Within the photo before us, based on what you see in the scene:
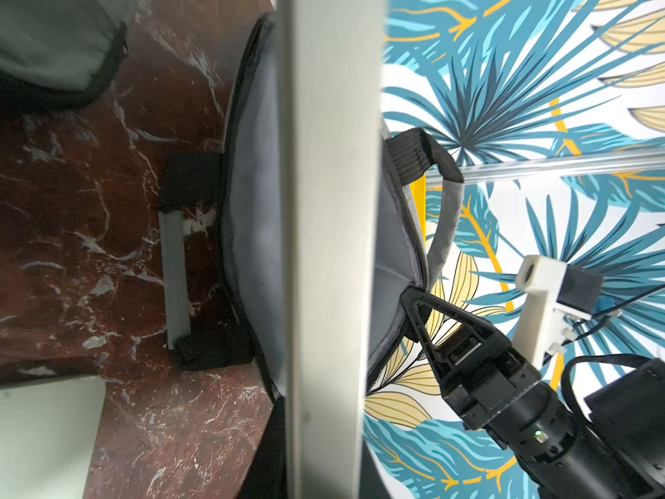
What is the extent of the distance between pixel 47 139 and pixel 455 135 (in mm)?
700

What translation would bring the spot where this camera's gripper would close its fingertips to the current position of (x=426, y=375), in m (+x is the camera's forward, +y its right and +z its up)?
(0.610, 0.235, -0.238)

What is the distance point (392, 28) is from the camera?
1.414 ft

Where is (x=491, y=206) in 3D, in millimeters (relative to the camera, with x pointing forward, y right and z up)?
(756, 407, 105)

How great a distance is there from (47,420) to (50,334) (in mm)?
40

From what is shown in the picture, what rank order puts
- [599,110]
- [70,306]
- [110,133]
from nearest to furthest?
1. [70,306]
2. [110,133]
3. [599,110]

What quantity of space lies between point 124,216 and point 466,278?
0.738 meters

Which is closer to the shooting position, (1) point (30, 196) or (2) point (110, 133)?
(1) point (30, 196)

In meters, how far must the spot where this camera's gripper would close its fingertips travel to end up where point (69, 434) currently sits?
0.146

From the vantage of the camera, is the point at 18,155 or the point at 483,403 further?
the point at 483,403

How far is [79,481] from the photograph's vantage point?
0.468ft

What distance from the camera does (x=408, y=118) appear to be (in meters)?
0.614

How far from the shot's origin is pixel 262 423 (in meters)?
0.338

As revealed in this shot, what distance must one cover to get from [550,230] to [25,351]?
88.6cm

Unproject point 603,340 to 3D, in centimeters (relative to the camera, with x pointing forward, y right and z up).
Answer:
(62.3, 55.7, -17.7)

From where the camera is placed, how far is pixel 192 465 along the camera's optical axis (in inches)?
9.19

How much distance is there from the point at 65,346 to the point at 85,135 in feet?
0.378

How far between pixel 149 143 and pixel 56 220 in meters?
0.080

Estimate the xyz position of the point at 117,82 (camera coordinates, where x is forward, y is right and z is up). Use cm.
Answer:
(17.2, -14.1, 10.2)

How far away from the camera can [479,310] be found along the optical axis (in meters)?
0.708

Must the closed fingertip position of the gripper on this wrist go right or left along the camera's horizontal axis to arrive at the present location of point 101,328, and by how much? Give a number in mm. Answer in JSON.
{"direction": "left", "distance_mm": 137}

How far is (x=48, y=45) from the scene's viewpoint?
11.6 cm

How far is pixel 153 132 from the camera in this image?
0.648 feet

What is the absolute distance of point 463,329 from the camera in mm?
259

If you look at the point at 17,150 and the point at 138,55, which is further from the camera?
the point at 138,55

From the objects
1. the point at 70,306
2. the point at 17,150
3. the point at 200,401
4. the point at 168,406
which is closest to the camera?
the point at 17,150

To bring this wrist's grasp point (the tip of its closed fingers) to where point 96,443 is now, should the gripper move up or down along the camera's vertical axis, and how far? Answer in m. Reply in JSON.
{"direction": "down", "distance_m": 0.062}
